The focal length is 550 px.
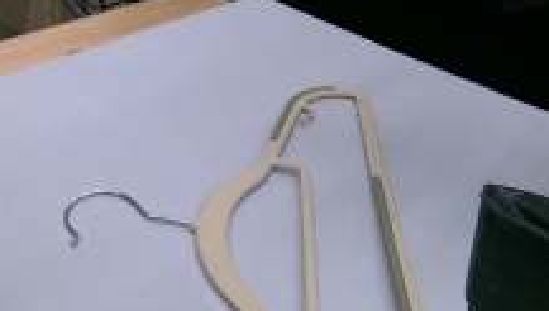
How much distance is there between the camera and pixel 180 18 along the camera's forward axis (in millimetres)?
592

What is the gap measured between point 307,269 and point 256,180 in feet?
0.264

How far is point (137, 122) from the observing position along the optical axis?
0.418 meters

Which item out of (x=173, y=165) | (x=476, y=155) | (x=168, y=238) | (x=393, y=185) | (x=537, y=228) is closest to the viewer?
(x=537, y=228)

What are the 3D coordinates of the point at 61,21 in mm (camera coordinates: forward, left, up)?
(1716, 692, 441)

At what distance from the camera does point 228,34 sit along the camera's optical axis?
58.1 centimetres

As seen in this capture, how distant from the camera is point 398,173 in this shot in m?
0.430

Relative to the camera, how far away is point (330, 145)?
0.442m

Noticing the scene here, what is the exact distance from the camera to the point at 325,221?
368mm

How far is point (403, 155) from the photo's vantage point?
450 mm

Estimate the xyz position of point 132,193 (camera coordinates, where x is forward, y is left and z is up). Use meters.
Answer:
(0.350, 0.093, -0.025)

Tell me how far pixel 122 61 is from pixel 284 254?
10.18 inches

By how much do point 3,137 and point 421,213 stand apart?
0.973 ft

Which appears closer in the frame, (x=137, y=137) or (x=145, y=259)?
(x=145, y=259)

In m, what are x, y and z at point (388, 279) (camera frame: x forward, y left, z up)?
(0.336, -0.064, -0.073)

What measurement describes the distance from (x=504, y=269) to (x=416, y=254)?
0.277m

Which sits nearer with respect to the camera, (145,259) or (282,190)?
(145,259)

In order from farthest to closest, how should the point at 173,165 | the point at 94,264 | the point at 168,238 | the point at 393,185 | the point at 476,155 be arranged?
the point at 476,155, the point at 393,185, the point at 173,165, the point at 168,238, the point at 94,264

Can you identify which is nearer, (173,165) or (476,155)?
(173,165)

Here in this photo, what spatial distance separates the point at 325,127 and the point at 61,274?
25.1 cm

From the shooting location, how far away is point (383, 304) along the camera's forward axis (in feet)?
1.046

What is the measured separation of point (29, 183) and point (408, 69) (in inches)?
15.52

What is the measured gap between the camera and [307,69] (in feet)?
1.789
